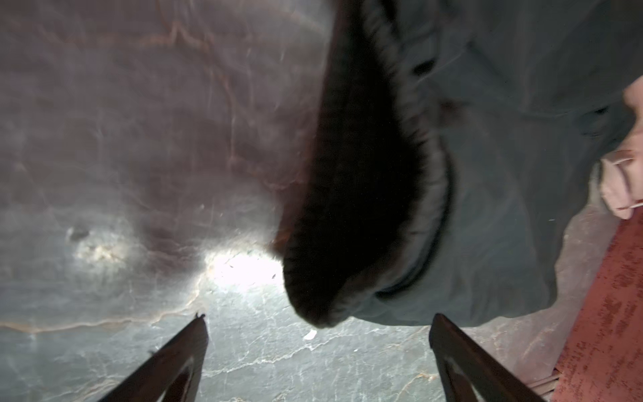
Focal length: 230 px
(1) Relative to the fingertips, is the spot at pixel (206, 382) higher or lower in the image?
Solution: The spot at pixel (206, 382) is lower in the image.
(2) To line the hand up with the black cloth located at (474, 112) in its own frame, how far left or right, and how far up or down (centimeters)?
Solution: Shift 12.0cm to the right and 6.6cm up.
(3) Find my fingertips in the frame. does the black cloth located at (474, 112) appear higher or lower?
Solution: The black cloth located at (474, 112) is higher in the frame.
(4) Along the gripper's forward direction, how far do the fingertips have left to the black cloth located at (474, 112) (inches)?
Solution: 4.7in ahead.
